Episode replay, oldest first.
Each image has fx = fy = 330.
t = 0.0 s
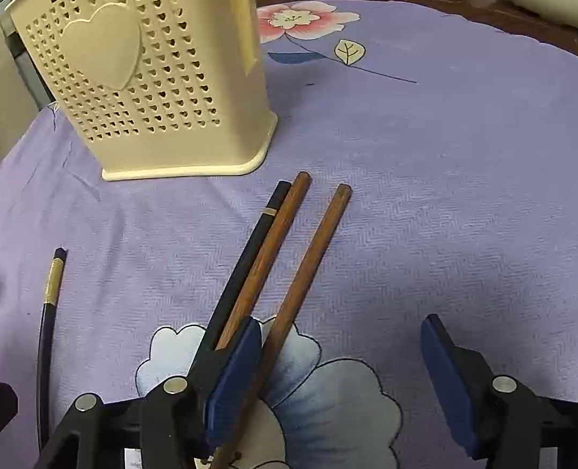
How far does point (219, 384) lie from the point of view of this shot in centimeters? About 8.1cm
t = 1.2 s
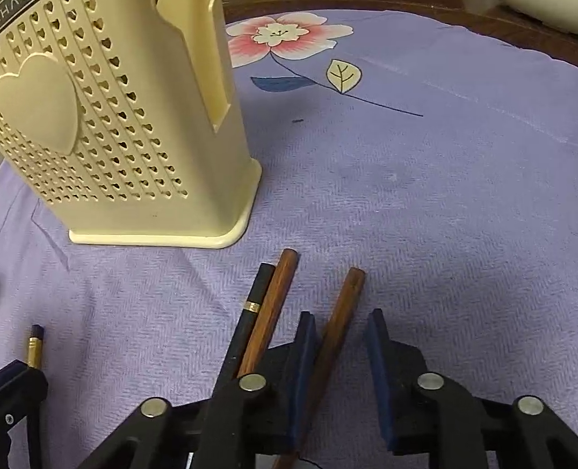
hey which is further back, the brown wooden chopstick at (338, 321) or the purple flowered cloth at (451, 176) The purple flowered cloth
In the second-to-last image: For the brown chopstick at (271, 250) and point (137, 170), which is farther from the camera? Point (137, 170)
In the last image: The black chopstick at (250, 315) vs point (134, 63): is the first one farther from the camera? Yes
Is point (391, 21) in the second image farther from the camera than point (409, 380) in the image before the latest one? Yes
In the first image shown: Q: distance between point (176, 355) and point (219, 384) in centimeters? About 6.3cm
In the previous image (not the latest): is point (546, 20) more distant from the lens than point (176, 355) Yes
